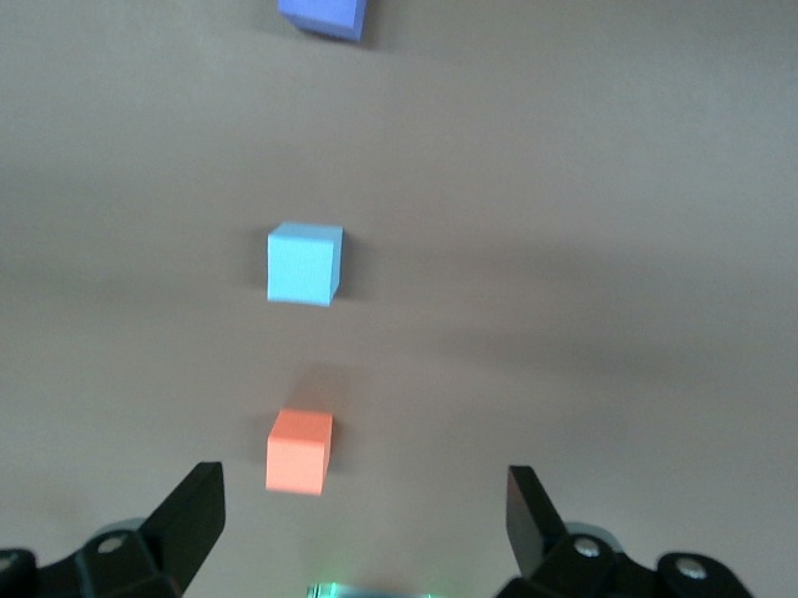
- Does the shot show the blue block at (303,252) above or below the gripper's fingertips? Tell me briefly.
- The blue block at (303,252) appears above the gripper's fingertips in the shot.
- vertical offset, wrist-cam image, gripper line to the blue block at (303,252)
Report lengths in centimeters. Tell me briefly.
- 7.2cm up relative to the gripper axis.
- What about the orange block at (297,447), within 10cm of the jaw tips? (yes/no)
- No
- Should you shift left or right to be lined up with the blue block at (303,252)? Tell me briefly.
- Confirmed: left.
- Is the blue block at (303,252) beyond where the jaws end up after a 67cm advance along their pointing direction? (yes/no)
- No
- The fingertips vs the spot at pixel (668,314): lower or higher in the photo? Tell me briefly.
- The fingertips are lower in the photo.
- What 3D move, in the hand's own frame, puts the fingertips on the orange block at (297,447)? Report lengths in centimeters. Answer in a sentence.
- Go 9.6cm left, 13.3cm down and 32.9cm forward.
